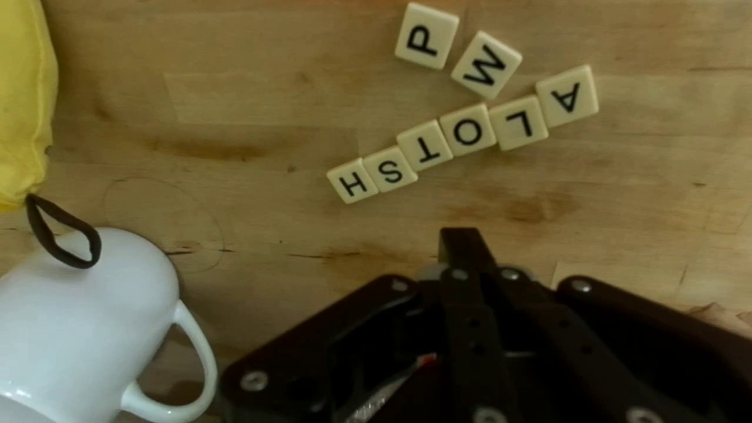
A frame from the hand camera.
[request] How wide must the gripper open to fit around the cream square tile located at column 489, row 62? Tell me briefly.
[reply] Approximately 19 mm.
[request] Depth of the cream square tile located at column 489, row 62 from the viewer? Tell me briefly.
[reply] Roughly 155 mm.
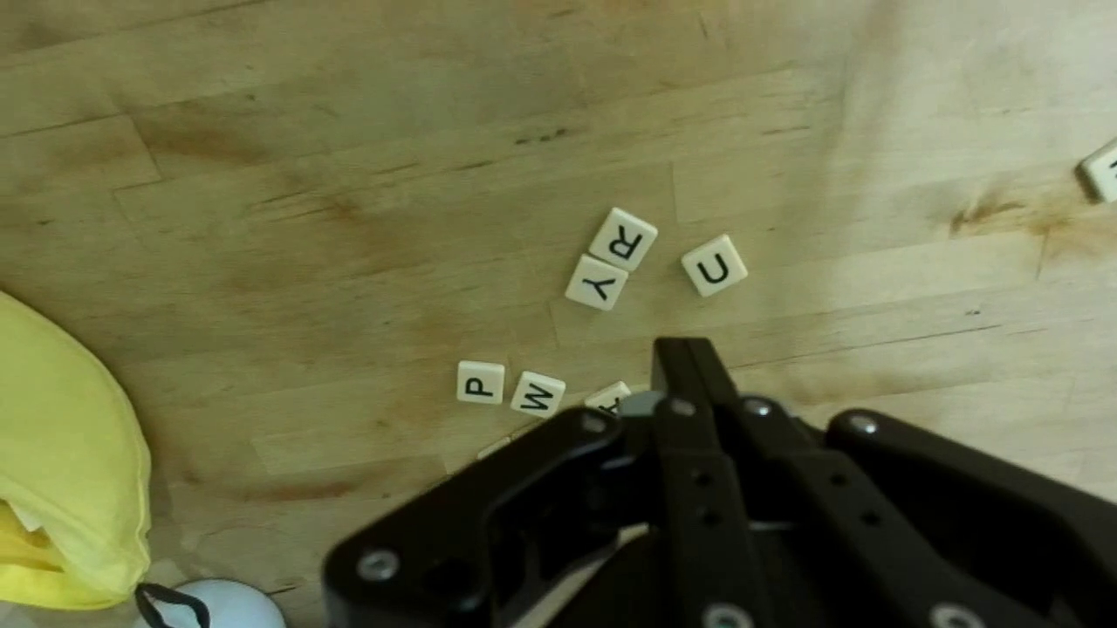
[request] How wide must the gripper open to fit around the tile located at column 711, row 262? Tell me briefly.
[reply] Approximately 19 mm.
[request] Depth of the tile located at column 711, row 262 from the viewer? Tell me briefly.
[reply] Roughly 232 mm.
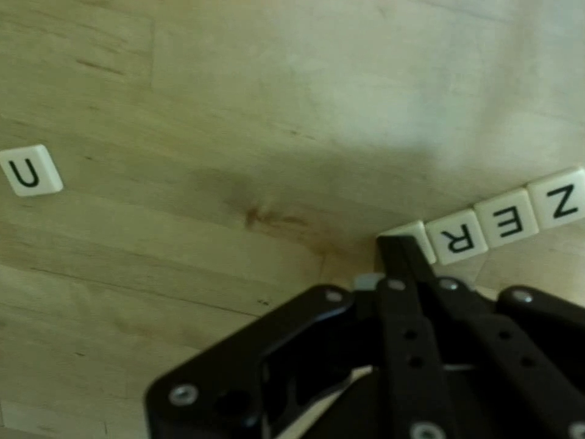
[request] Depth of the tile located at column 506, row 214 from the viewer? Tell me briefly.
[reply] Roughly 164 mm.
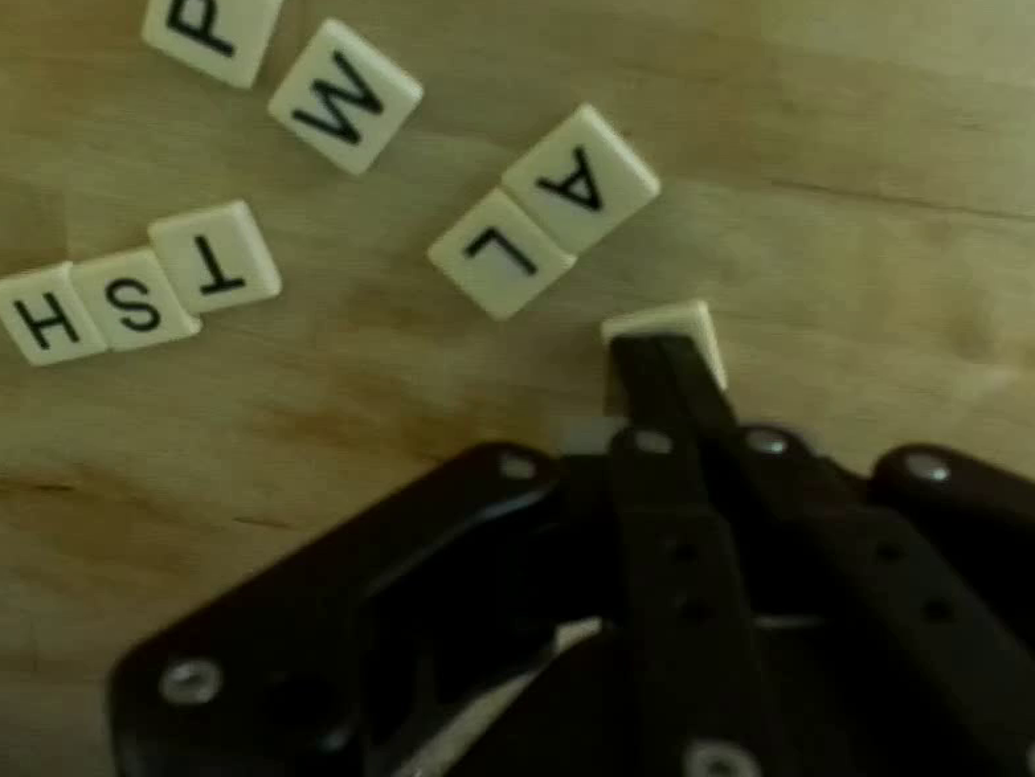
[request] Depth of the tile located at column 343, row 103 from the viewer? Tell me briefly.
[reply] Roughly 155 mm.
